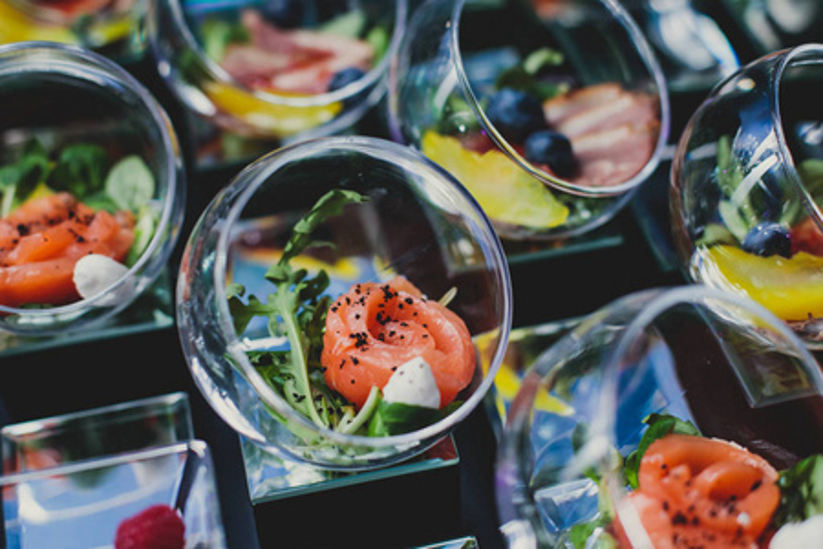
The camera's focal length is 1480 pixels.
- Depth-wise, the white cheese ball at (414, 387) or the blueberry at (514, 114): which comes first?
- The white cheese ball
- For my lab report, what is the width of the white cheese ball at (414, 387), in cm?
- Approx. 1.3 centimetres
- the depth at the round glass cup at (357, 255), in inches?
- Approx. 16.4 inches
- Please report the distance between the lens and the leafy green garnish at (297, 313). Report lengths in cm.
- Approx. 39.8 centimetres
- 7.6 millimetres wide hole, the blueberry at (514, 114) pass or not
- No
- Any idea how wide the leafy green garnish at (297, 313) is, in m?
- Approx. 0.025 metres
